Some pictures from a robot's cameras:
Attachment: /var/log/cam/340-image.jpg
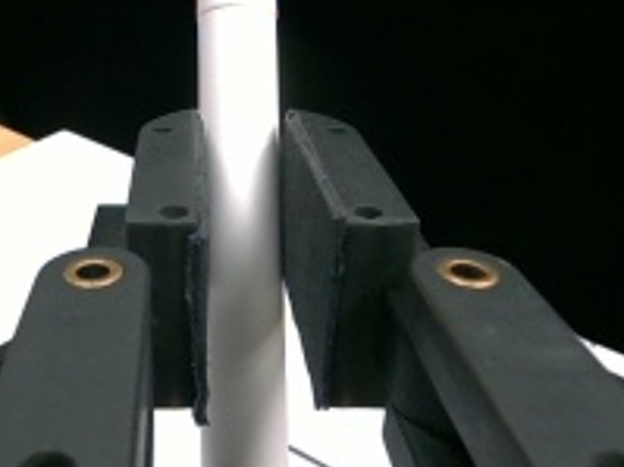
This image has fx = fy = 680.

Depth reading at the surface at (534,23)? 0.585 m.
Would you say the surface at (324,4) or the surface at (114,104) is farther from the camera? The surface at (114,104).
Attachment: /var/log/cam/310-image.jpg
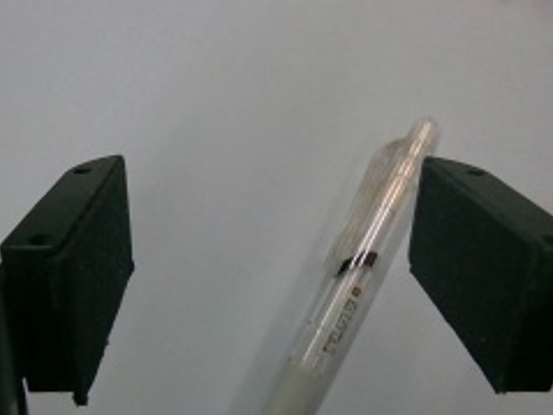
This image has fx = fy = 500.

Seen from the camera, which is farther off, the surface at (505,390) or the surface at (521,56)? The surface at (521,56).
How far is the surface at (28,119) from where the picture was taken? 0.209 m.
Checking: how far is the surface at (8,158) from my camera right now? 0.202 m.
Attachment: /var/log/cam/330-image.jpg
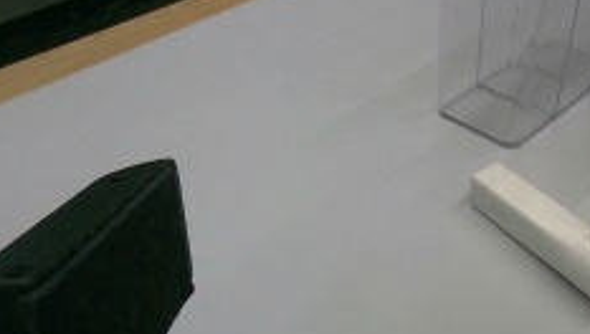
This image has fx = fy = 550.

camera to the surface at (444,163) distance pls 0.305 m.
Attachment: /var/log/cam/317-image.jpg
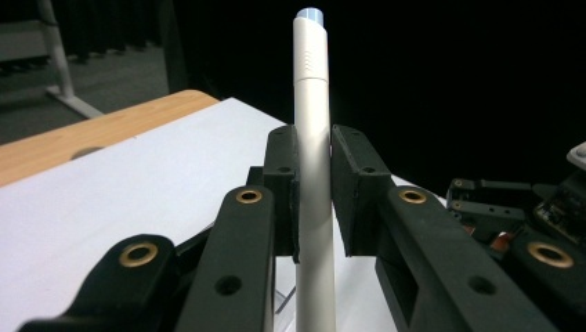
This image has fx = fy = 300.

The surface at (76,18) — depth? 1.847 m.
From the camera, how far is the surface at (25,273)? 0.233 m.
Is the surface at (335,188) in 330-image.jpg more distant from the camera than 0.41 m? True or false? False.
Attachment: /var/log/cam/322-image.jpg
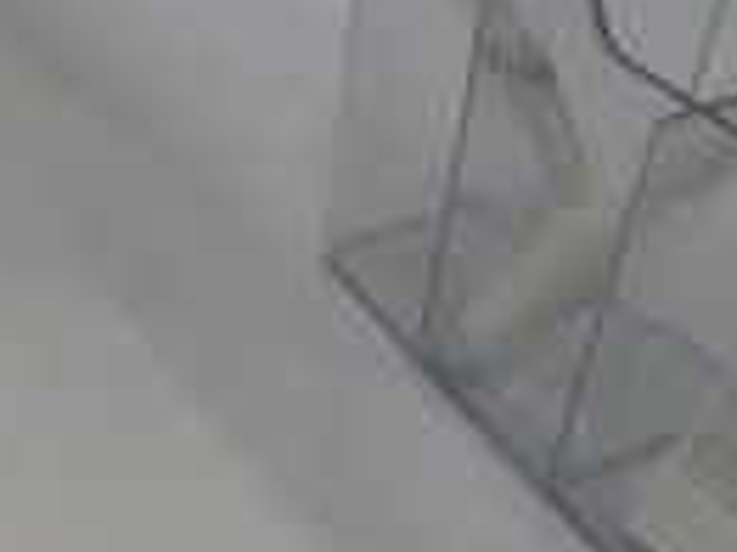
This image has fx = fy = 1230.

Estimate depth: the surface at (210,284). 0.273 m.
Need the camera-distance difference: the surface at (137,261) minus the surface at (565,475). 0.048 m.
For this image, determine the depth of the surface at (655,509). 0.210 m.
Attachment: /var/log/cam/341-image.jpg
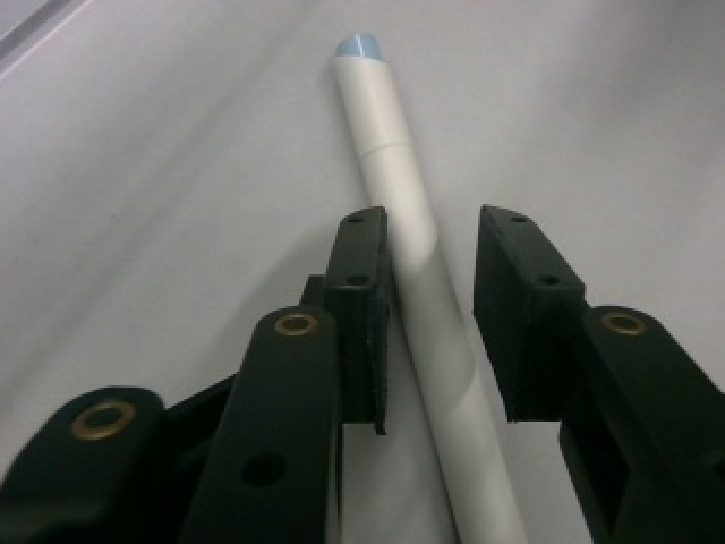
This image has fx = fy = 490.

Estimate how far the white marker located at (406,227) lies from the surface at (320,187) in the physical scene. 0.028 m.
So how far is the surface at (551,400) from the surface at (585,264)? 0.056 m.
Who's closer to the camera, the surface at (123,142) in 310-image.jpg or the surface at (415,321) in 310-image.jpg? The surface at (415,321) in 310-image.jpg.
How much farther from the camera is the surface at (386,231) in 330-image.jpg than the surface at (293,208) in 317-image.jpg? 0.187 m.
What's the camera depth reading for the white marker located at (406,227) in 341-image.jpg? 0.099 m.
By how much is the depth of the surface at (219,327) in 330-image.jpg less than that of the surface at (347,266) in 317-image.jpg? 0.060 m.
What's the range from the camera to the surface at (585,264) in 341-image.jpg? 0.122 m.
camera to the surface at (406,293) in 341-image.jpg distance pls 0.098 m.
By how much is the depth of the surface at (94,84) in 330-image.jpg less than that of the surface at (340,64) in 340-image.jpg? 0.257 m.
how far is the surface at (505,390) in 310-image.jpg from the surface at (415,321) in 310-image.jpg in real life 0.083 m.
